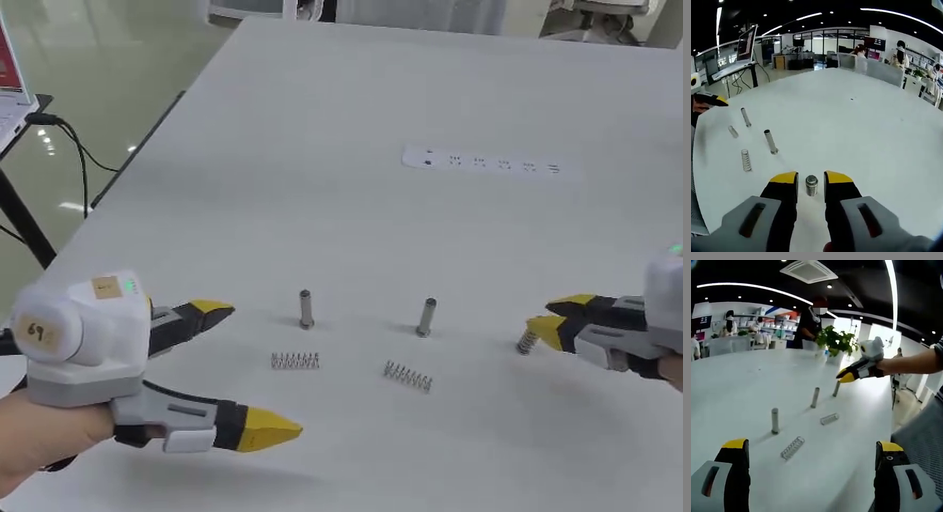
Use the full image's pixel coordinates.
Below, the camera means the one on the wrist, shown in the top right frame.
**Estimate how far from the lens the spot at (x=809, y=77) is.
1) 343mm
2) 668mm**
2

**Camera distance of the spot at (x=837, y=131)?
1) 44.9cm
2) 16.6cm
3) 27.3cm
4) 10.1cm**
3

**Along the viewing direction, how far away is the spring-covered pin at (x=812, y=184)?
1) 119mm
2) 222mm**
1

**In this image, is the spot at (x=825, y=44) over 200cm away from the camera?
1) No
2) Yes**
2

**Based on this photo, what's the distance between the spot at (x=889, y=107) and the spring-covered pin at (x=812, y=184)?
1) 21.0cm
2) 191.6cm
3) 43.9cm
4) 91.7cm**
3

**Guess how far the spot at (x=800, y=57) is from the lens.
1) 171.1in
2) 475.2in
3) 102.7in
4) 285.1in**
1

